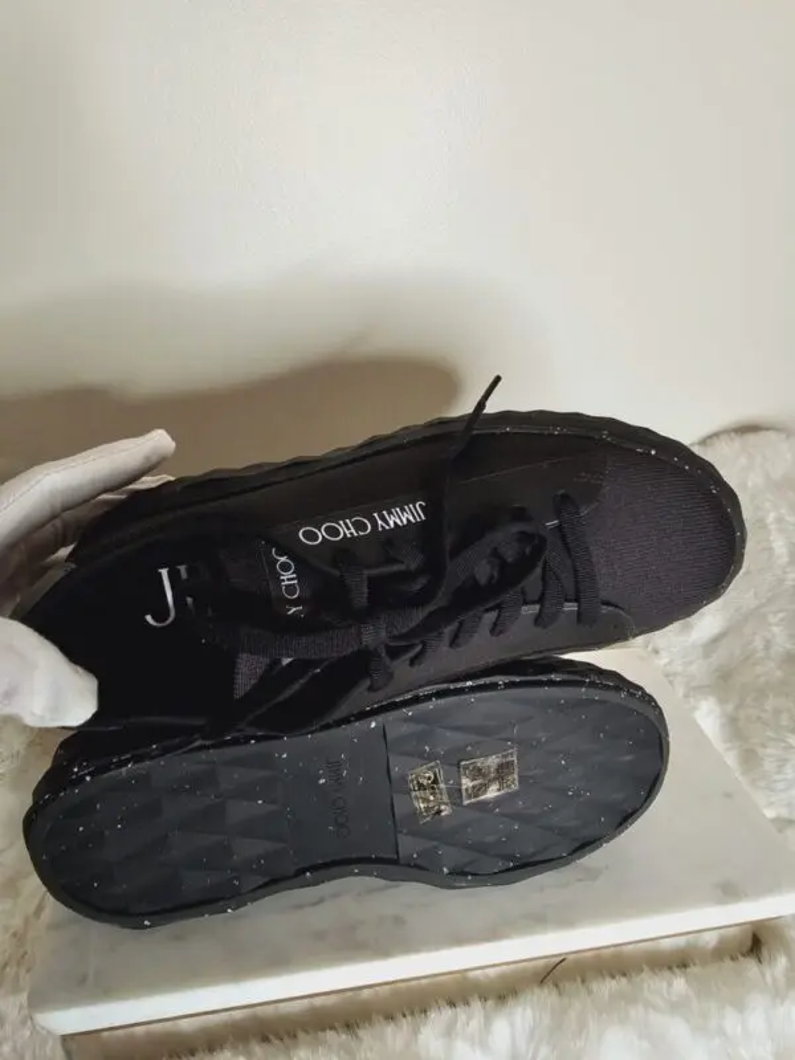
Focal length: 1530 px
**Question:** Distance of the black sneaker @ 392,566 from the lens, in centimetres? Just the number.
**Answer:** 60.6

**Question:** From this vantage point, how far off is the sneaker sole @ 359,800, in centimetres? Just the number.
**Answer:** 64.6

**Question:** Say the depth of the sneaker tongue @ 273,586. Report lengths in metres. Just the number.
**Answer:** 0.599

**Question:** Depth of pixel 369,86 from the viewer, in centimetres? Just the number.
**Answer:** 66.6

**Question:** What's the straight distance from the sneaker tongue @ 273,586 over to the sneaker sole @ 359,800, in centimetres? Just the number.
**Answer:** 10.9

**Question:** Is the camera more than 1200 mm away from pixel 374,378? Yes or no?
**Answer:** No

